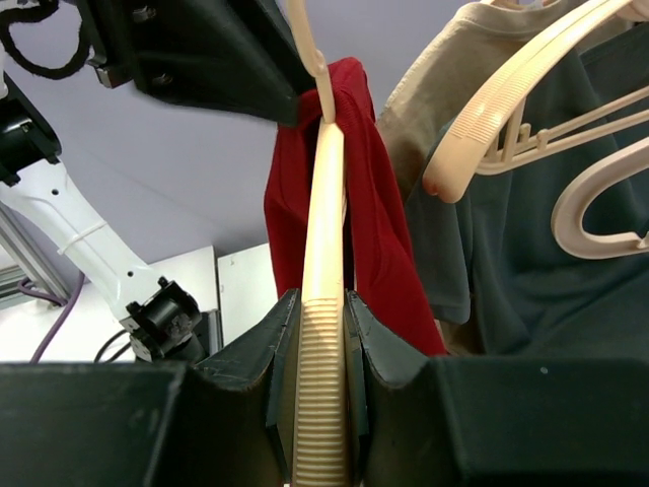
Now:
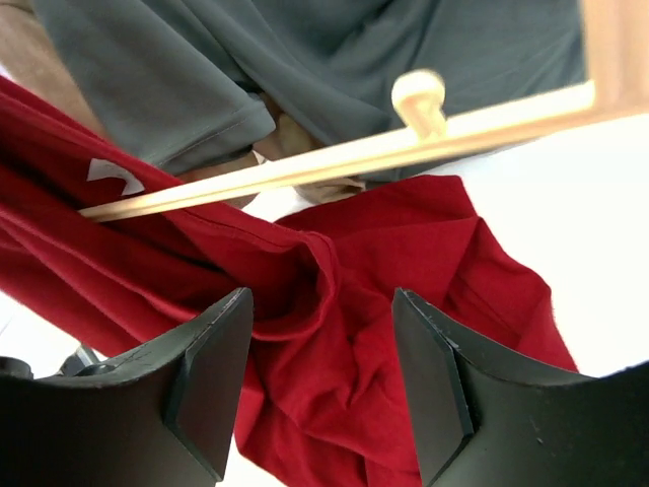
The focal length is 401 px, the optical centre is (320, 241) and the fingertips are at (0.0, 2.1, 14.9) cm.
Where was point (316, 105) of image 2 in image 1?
[495, 314]
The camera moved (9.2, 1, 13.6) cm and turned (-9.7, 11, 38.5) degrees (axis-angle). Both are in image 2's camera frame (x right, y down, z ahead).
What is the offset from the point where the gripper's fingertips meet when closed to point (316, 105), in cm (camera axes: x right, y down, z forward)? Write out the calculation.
In image 1: (495, 314)
Lens distortion: small
With the camera's turn undone = (495, 314) rotated by (9.7, -11, -38.5) degrees = (401, 155)
Shift in x = 401 - 316 = 85 px
Pixels from centre = 401 - 320 = 81 px
Depth = (focal length * move right - pixels from centre * move ahead) / shift = (401 * 9.2 - 81 * 13.6) / 85 = (3689.2 - 1101.6) / 85 = 2587.6 / 85 = 30.4 cm
Right of the camera: about -0.3 cm
Down from the camera: about -10.5 cm
From the fingertips = (right, down, depth) - fingertips = (-0.3, -10.5, 30.4) - (0.0, 2.1, 14.9) = (-0.3, -12.6, 15.5) cm
Between the fingers? no
